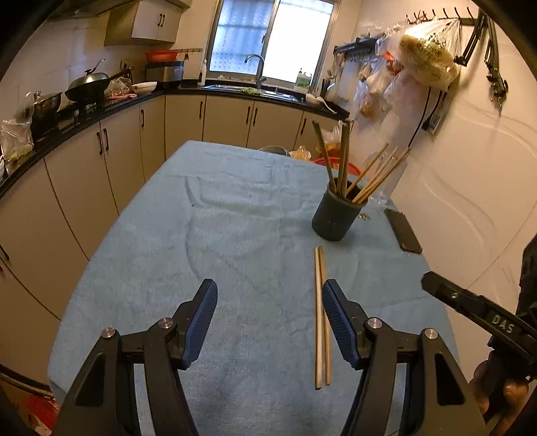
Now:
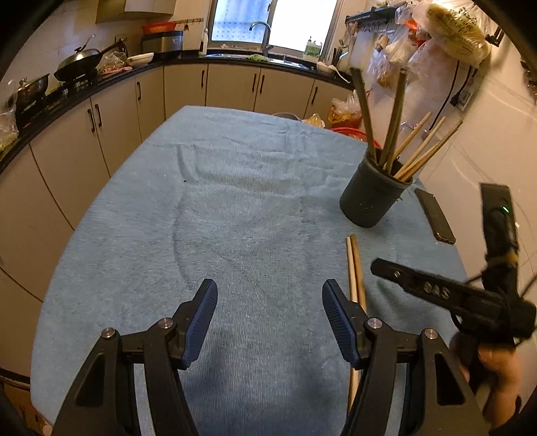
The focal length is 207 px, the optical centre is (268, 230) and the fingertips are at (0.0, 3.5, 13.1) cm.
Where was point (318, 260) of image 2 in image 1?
[291, 264]
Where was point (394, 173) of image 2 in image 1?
[353, 198]
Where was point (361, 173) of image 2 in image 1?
[325, 199]
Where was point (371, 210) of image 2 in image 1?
[335, 227]
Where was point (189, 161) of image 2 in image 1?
[195, 190]
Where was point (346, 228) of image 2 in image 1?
[315, 241]
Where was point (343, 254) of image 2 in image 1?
[312, 260]
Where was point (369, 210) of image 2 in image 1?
[334, 227]
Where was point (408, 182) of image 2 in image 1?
[364, 204]
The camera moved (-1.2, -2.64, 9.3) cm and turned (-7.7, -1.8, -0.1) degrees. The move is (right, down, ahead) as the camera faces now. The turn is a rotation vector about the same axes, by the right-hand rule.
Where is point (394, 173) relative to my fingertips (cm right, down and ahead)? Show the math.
Match in image 1: (353, 198)
Lens distortion: too large to triangulate
Depth by eye: about 26.5 cm
Right of the camera: about 19.4 cm
Down from the camera: about -8.7 cm
Offset = (right, down, depth) - fingertips = (19.4, -8.7, 26.5) - (0.0, 3.5, 13.1) = (19.4, -12.2, 13.4) cm
Between the fingers? no
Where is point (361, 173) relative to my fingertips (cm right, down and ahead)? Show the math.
Match in image 1: (325, 199)
Lens distortion: too large to triangulate
Depth by eye: about 25.3 cm
Right of the camera: about 12.7 cm
Down from the camera: about -7.7 cm
Offset = (right, down, depth) - fingertips = (12.7, -7.7, 25.3) - (0.0, 3.5, 13.1) = (12.7, -11.2, 12.2) cm
Between the fingers? no
